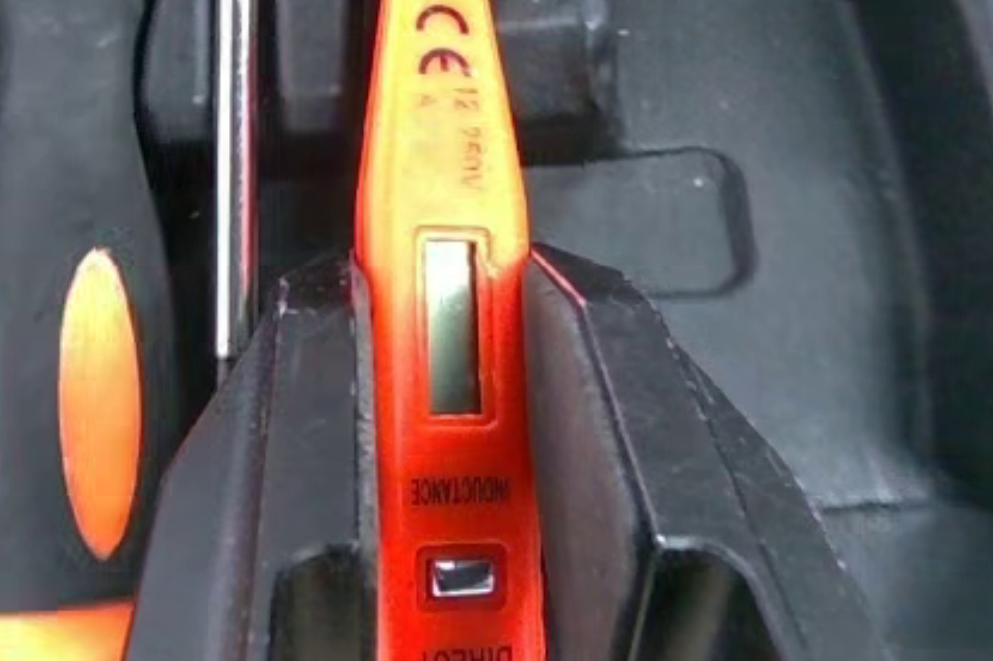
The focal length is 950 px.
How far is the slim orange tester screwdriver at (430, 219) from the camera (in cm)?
9.5
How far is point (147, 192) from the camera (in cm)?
10.7
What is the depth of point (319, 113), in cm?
10.9
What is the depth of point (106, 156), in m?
0.105
